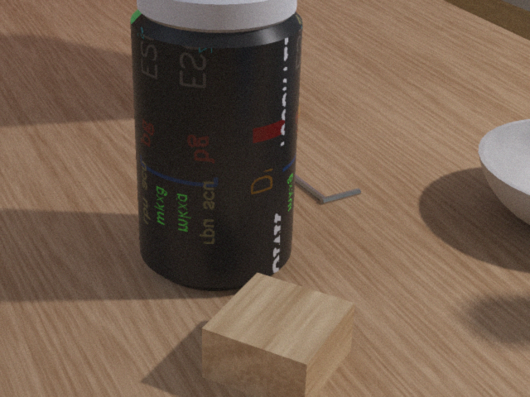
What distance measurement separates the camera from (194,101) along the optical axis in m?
0.41

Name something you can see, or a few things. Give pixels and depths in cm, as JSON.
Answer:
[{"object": "hex key", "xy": [329, 198], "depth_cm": 54.5}]

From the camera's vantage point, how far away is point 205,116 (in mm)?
412

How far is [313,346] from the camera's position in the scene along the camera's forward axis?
15.12 inches

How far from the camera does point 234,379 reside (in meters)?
0.40

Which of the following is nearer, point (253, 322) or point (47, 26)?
point (253, 322)

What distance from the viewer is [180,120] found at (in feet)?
1.36

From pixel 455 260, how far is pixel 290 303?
0.12 m

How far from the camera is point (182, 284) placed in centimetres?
45.8

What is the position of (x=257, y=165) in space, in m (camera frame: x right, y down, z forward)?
(-0.004, -0.015, 0.430)

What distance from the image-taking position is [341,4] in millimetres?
893

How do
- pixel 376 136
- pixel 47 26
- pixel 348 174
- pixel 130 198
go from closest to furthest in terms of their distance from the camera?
pixel 130 198 → pixel 348 174 → pixel 376 136 → pixel 47 26

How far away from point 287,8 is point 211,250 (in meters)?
0.12

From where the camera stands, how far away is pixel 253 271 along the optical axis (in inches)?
17.99

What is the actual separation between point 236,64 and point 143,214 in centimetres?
9.9

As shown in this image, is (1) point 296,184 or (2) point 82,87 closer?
(1) point 296,184

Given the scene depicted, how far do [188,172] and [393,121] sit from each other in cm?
26.2

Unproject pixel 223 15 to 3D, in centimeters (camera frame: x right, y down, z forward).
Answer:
(-1.8, -7.7, 39.4)
